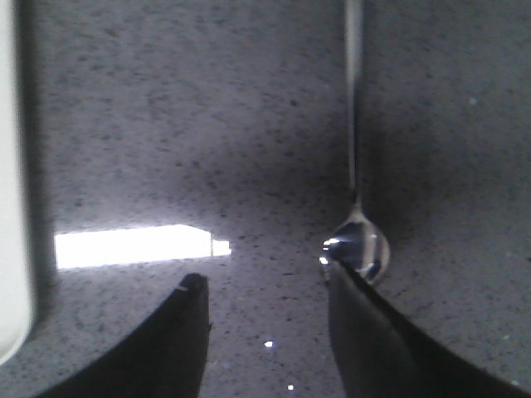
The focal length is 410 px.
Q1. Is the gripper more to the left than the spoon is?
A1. yes

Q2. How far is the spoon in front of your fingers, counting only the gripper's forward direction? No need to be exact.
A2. 10 cm

